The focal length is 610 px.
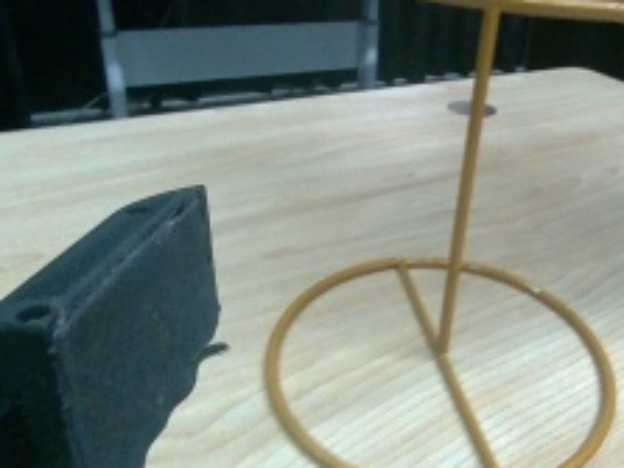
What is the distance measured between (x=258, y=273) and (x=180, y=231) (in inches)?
10.28

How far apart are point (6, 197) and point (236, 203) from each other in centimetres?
14.4

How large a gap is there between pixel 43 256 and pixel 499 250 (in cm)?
26.2

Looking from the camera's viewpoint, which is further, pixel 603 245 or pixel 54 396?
pixel 603 245

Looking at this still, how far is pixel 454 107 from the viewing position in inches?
23.52

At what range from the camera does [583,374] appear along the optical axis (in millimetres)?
271

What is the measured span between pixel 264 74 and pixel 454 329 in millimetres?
1721

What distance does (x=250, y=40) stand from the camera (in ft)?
6.029

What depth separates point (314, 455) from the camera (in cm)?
24.0

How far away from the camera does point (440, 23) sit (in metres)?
2.462

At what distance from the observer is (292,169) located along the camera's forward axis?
1.536 feet

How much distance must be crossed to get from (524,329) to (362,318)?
3.28 inches

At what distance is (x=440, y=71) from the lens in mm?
2579

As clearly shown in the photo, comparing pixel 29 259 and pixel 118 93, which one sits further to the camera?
pixel 118 93

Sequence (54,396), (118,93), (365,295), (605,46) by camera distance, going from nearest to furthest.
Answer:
1. (54,396)
2. (365,295)
3. (605,46)
4. (118,93)

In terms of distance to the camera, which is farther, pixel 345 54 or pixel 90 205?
pixel 345 54

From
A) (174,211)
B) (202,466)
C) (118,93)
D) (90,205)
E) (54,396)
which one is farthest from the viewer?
(118,93)

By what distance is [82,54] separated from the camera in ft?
5.863

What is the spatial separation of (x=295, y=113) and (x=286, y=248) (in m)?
0.232

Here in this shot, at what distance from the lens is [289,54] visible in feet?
6.193

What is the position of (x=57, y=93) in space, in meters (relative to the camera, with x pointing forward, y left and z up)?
(1.834, 0.700, 0.396)

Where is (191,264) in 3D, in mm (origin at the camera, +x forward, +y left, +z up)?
(93, 17, -4)

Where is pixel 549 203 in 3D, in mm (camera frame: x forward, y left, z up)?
(419, -172, 22)
